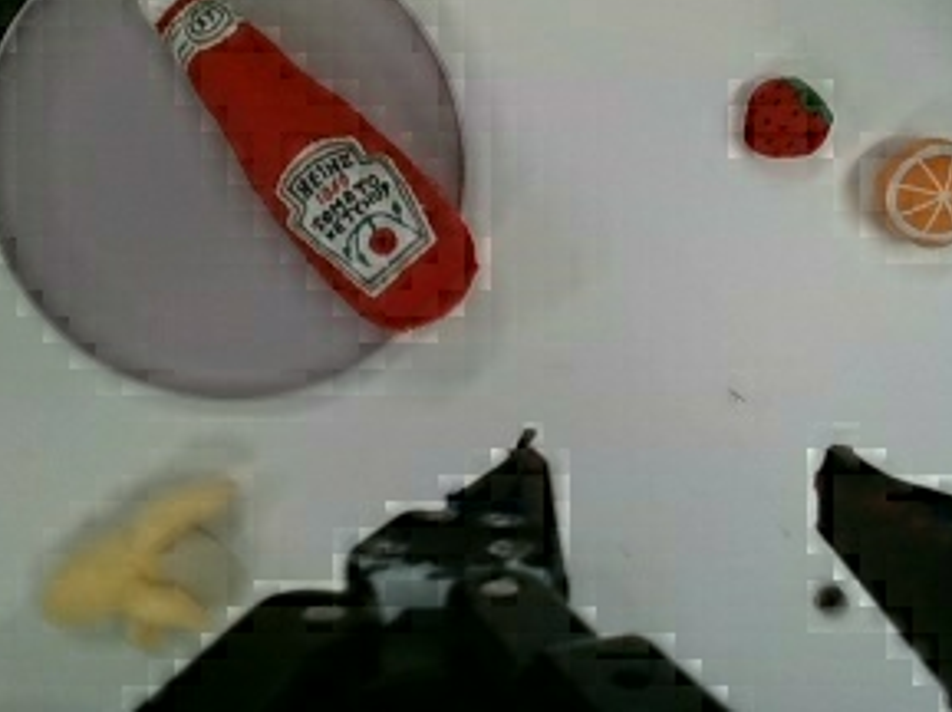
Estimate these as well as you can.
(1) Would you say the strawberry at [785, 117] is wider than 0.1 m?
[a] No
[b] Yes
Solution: [a] No
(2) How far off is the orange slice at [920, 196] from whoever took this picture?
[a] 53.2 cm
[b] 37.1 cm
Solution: [a] 53.2 cm
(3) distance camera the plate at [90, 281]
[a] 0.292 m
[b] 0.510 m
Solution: [b] 0.510 m
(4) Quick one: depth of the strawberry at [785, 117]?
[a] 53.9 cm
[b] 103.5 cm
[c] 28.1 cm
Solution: [a] 53.9 cm
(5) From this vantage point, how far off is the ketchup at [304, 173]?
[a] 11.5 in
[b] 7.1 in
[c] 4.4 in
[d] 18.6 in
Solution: [d] 18.6 in
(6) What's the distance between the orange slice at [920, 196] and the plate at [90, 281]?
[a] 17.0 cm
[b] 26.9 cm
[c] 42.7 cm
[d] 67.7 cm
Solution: [c] 42.7 cm
